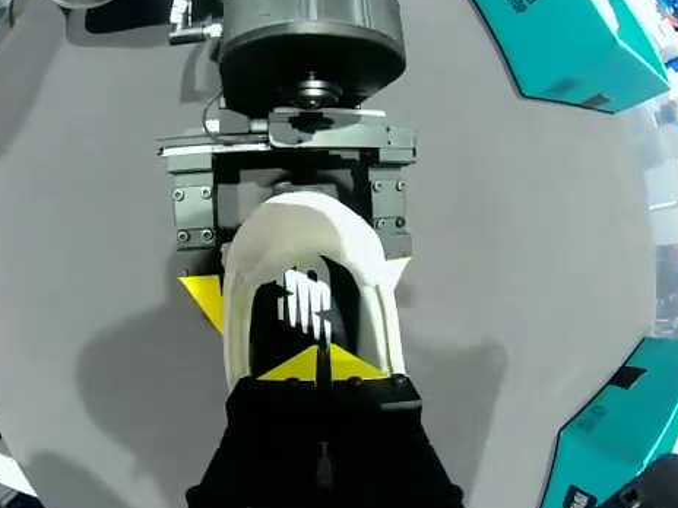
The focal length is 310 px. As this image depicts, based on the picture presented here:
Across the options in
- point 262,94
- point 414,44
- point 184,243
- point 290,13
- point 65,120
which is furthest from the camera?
point 414,44

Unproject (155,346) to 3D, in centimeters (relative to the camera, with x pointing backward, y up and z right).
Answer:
(-17.7, -6.5, -12.3)

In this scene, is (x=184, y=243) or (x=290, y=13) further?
(x=184, y=243)

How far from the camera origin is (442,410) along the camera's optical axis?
225 millimetres

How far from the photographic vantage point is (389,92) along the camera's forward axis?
224 mm

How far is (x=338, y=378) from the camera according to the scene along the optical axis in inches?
3.71

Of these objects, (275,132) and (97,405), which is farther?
(97,405)

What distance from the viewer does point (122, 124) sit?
174mm

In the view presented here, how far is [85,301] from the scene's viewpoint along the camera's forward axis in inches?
6.47

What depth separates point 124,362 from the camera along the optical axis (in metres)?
0.170

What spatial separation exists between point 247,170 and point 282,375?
14.7 centimetres

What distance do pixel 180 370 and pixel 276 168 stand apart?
0.506 feet

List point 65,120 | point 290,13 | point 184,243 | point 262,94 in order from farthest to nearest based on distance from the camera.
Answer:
point 65,120 > point 184,243 > point 262,94 > point 290,13

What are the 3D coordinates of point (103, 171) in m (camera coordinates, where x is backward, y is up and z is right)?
(-0.170, 0.057, -0.169)

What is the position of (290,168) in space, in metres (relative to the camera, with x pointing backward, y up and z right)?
(-0.203, 0.058, -0.033)

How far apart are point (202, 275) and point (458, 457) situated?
27.0 cm

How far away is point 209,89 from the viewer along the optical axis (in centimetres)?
19.1

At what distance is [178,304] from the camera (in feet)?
0.599

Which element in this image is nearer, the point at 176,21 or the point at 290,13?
the point at 290,13

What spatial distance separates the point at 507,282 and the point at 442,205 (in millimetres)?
94

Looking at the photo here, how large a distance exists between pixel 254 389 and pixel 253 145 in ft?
0.358

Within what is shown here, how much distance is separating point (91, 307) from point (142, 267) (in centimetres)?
5.4

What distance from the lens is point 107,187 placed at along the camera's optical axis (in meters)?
0.171
